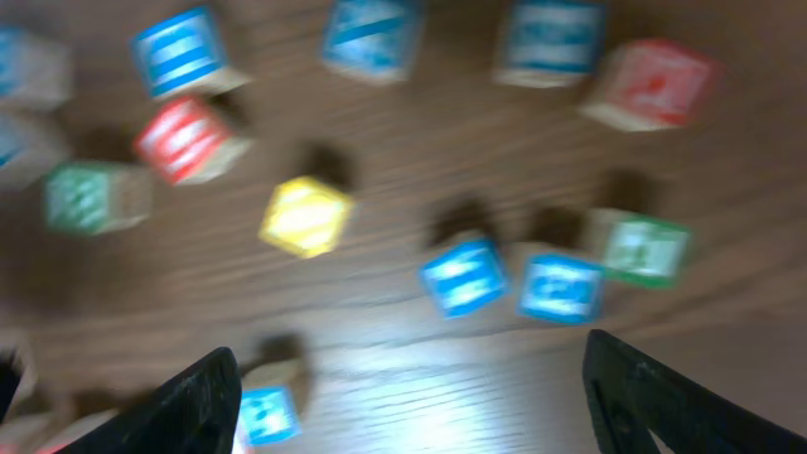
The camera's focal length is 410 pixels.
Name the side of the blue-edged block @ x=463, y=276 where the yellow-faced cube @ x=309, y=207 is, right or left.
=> Left.
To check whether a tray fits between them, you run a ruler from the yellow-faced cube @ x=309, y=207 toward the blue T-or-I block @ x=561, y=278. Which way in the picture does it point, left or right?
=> Right.
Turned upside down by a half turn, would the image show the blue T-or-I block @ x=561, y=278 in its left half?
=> Yes.
